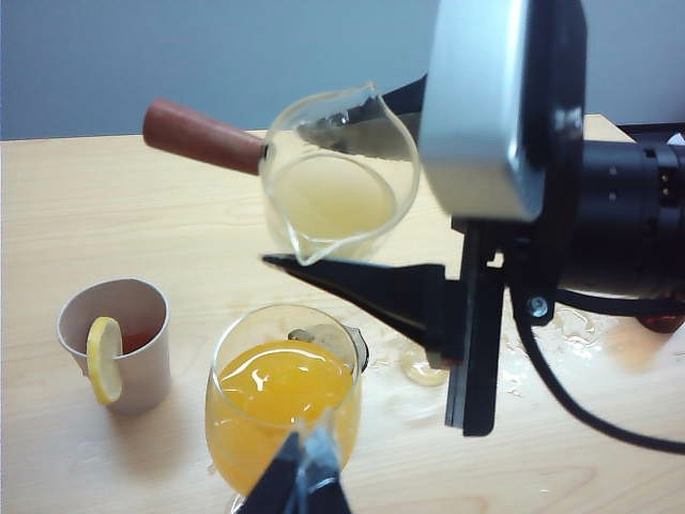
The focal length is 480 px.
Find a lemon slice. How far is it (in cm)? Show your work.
Pixel: (102, 359)
Edges: (103, 317), (105, 405)
Span in pixels = sqrt((105 - 103)**2 + (405 - 317)**2) = 88 px
Real span ~ 5.5 cm
Distance from the camera = focal length * real span / span in pixels = 480 * 5.5 / 88 = 30.0 cm
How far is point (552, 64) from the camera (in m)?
0.10
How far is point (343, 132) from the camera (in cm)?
18.7
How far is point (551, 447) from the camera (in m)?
0.41
